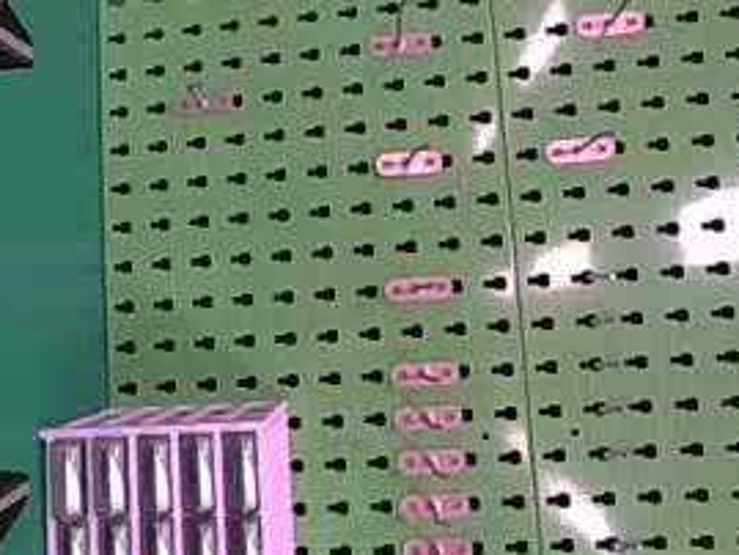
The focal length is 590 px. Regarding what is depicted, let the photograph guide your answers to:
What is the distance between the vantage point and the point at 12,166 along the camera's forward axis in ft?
1.74

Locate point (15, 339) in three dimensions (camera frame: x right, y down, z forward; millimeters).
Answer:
(-329, 58, 518)

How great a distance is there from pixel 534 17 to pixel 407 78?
0.551 ft

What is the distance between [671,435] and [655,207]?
0.26 m

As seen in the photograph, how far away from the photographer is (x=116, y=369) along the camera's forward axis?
703 millimetres

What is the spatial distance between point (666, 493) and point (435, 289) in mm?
339

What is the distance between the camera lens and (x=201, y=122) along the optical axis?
0.72 metres

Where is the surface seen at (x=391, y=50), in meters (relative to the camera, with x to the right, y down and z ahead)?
(0.025, -0.279, 0.730)

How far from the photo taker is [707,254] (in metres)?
0.72

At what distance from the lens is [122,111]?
0.74 m

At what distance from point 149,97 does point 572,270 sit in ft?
1.83

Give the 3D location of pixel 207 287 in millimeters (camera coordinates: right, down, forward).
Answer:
(-199, 12, 710)

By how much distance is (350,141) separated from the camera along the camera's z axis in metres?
0.72

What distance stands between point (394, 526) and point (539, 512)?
16.5 centimetres

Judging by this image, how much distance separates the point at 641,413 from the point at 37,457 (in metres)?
0.65

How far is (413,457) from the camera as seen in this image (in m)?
0.70

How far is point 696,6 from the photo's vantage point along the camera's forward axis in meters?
0.73

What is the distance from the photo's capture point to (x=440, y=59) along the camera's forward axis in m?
0.73
